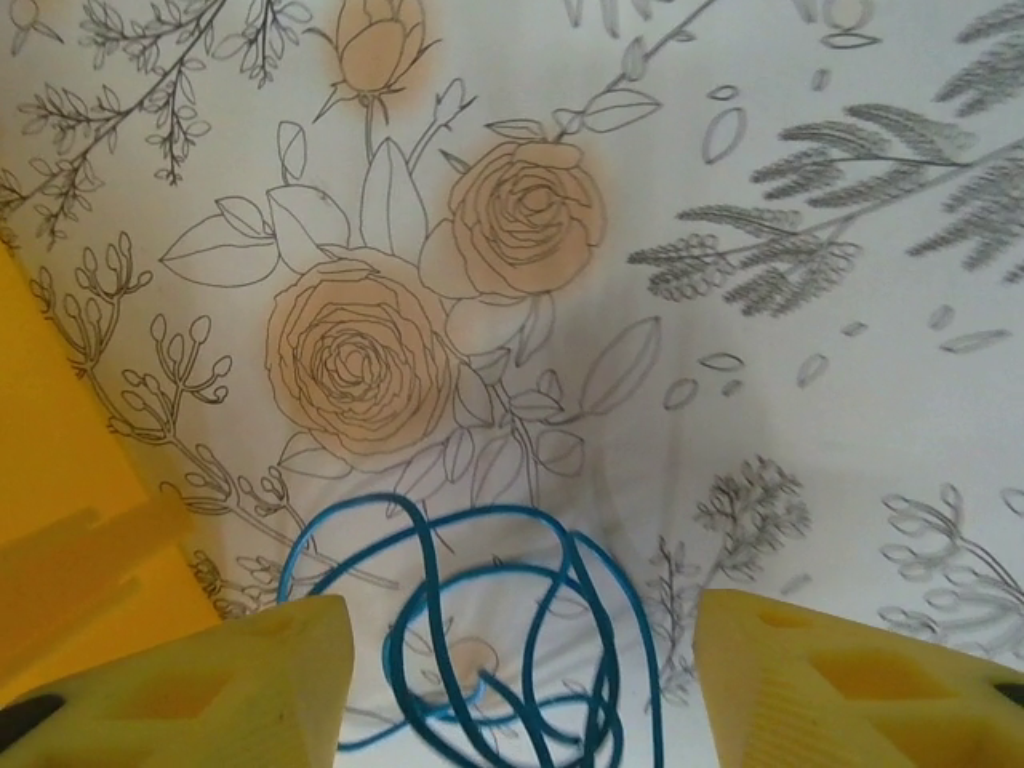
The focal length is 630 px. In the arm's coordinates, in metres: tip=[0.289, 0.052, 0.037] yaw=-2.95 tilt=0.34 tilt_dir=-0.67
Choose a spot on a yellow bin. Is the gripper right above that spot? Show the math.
Yellow bin: at (40, 432)
Going straight down, the gripper lands at: (553, 547)
Offset right in the picture ≈ -0.095 m
Offset up in the picture ≈ 0.023 m
Picture right, in the arm's axes = (cos(yaw), sin(yaw)) = (cos(-2.95), sin(-2.95)) = (-0.982, -0.190)
Picture up, in the arm's axes = (-sin(yaw), cos(yaw)) = (0.190, -0.982)
Move = offset right × picture right + offset up × picture up = -0.095 × (-0.982, -0.190) + 0.023 × (0.190, -0.982) = (0.098, -0.005) m
Goal = tip + move = (0.289, 0.052) + (0.098, -0.005) = (0.387, 0.047) m
Distance to move = √(0.098² + (-0.005)²) = 0.098 m
Lined up (within 0.02 m)? 0.098 ≥ 0.02, so no
